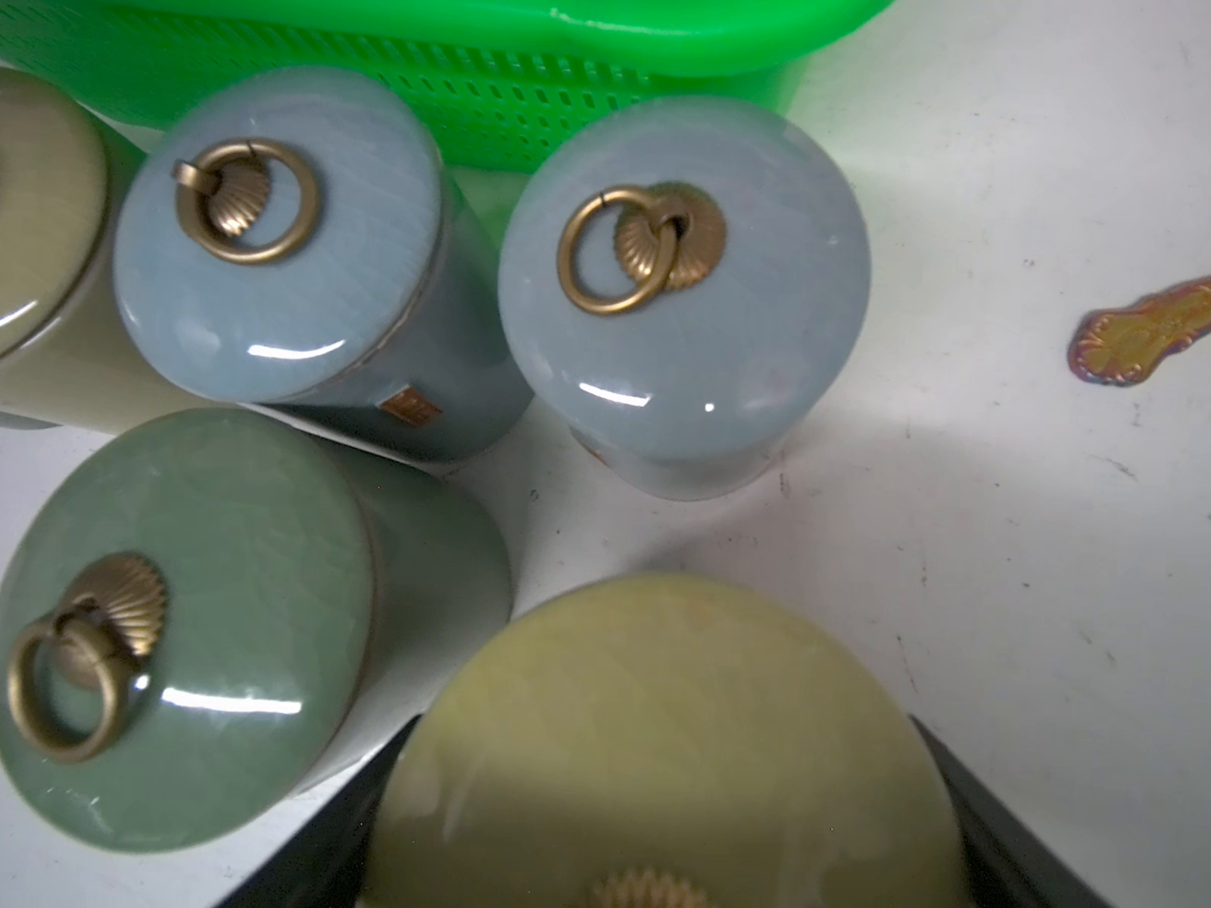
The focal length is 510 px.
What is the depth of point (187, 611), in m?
0.09
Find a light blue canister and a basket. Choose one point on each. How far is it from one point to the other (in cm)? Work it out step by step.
Light blue canister: pixel (684, 367), depth ~ 9.9 cm
Basket: pixel (508, 70), depth ~ 14.2 cm
Gap in the image plane ~ 9.6 cm
Depth gap = 14.2 - 9.9 = 4.3 cm
Total distance = sqrt(gap in the image plane**2 + depth gap**2) = sqrt(9.6**2 + 4.3**2) = 10.5 cm
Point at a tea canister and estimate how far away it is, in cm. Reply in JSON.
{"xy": [250, 594], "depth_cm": 9.4}
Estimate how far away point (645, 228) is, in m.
0.10
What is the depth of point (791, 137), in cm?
10.7
